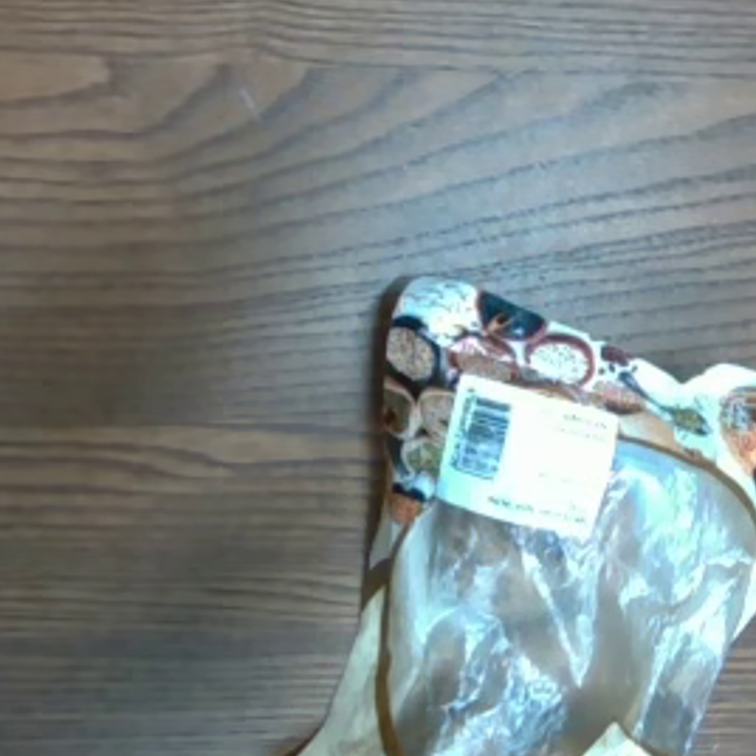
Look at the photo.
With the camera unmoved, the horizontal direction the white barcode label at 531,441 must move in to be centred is left.
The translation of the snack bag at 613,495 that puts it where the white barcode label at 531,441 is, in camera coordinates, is 1.0 in left, 0.6 in up and 0.1 in back.
